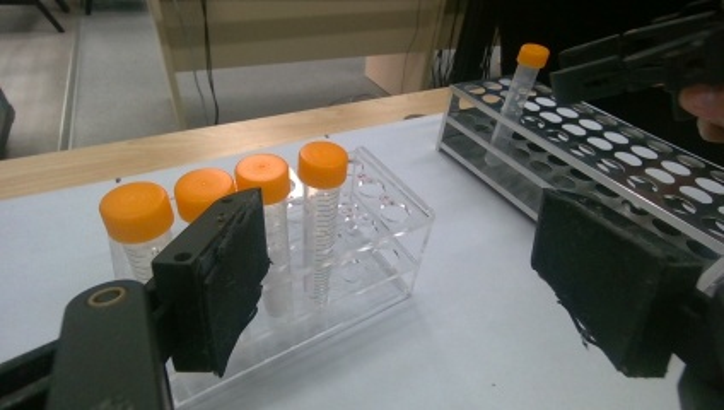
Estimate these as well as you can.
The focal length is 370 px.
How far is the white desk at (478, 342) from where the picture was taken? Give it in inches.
Roughly 9.0 in

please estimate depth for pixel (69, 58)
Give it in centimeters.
Roughly 223.4 cm

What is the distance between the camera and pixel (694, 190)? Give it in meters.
Roughly 0.246 m

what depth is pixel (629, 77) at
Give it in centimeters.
Roughly 22.4 cm

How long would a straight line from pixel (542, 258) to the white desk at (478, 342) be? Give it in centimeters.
Roughly 15.4 cm

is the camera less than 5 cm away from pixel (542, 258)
No

